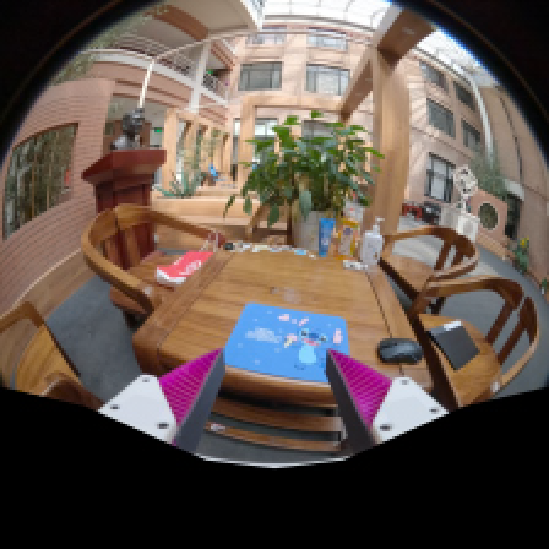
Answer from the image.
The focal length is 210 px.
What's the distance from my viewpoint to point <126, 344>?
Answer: 98.7 centimeters from the camera.
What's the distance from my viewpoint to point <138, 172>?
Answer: 130.7 centimeters from the camera.
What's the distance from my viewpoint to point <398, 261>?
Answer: 137.0 centimeters from the camera.
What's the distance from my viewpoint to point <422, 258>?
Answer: 268.1 centimeters from the camera.
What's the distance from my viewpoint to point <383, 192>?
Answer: 164.3 centimeters from the camera.
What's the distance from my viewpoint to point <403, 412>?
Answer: 6.5 centimeters from the camera.
